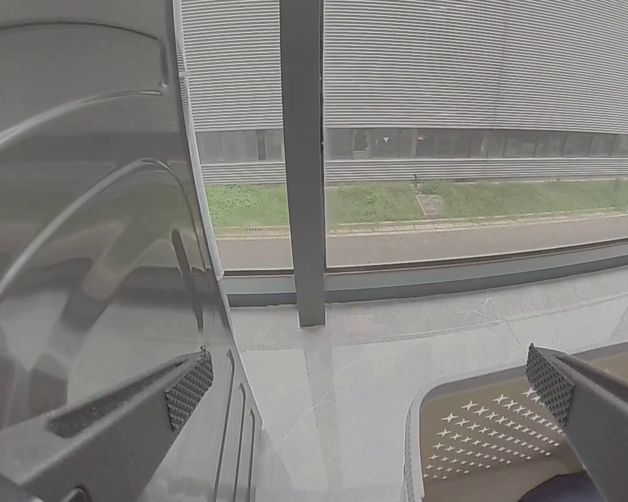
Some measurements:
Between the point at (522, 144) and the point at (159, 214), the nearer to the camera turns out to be the point at (159, 214).
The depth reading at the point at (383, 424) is 63.6 cm.
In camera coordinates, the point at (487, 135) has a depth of 72.8 cm.
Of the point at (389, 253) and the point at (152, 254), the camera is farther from the point at (389, 253).
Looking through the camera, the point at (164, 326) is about 28.0 cm away.
